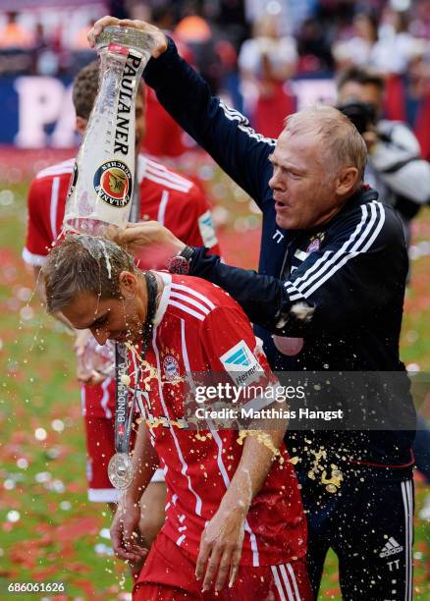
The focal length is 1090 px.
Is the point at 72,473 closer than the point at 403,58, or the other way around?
the point at 72,473

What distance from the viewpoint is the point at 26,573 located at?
5473 millimetres

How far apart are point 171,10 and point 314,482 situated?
60.0 ft

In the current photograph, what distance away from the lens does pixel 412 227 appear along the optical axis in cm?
1341

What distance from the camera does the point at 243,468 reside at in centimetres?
329

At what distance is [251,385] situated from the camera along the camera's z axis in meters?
3.36

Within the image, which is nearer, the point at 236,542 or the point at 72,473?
the point at 236,542

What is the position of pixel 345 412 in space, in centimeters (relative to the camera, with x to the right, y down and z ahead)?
(46, 39, 382)

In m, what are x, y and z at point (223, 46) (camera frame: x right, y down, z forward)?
(0.15, -4.71, 20.19)

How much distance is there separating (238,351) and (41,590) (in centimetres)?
207

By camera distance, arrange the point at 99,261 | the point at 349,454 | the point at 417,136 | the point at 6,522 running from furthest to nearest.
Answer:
the point at 417,136, the point at 6,522, the point at 349,454, the point at 99,261

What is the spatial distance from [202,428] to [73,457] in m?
3.91

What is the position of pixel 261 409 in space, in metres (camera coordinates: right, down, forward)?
(0.14, 0.34, 3.37)

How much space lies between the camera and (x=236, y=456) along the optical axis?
341cm

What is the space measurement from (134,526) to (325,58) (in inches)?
713

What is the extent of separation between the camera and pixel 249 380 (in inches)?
132

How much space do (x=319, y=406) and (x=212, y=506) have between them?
0.62 m

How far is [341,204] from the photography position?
375cm

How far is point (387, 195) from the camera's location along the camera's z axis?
6047 millimetres

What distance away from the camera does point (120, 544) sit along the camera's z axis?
4074mm

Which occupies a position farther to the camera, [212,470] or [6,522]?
[6,522]

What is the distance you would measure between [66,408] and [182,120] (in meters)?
4.12

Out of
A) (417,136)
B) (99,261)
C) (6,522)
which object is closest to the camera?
(99,261)
